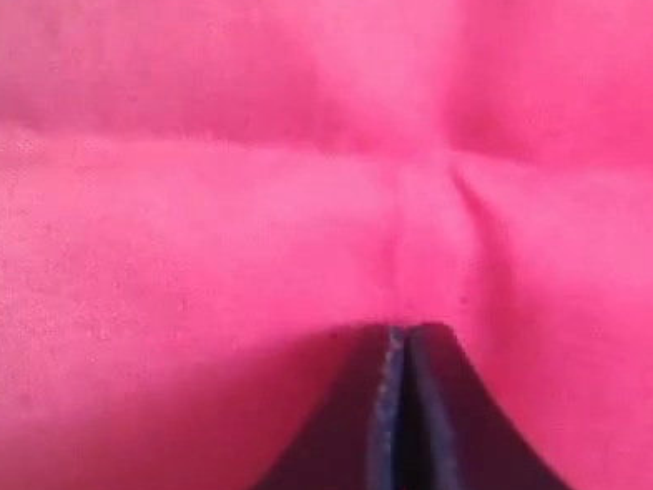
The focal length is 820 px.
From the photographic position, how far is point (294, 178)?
125 millimetres

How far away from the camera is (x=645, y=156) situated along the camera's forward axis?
0.407 feet

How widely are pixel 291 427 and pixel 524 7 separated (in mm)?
71

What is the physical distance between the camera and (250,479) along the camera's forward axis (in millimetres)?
122

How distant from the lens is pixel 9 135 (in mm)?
125

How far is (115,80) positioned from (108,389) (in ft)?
0.146

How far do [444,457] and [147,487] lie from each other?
5.4 centimetres

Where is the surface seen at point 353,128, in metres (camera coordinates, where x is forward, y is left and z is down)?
(0.123, -0.004, -0.018)

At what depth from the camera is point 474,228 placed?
0.125 metres

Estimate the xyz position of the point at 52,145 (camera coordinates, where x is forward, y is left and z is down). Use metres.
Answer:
(0.125, 0.040, -0.015)

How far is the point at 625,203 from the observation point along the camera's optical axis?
125 millimetres

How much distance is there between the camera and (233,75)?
122 millimetres

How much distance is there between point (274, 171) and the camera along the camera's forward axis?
0.411ft

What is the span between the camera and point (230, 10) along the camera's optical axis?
0.120m

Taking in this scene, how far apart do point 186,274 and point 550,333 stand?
0.054 m

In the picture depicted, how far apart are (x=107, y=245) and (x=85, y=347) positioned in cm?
1.5

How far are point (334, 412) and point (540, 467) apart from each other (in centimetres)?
2.3

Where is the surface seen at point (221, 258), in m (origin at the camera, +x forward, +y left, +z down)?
(0.123, 0.015, 0.002)
